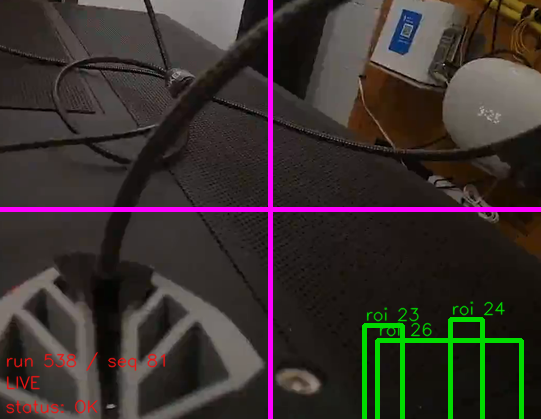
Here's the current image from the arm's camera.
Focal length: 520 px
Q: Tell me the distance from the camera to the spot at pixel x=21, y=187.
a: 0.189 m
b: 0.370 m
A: a
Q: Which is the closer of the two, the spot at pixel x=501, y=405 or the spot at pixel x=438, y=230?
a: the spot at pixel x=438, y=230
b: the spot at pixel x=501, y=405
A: b
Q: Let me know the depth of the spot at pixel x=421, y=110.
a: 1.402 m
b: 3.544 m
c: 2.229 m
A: a
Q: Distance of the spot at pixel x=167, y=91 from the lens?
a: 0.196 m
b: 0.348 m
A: b
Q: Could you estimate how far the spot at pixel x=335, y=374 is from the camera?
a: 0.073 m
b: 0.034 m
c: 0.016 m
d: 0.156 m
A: d
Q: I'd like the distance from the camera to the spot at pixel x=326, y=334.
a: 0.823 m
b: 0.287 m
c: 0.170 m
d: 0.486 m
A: c
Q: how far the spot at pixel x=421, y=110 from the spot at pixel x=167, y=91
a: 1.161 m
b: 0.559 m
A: a
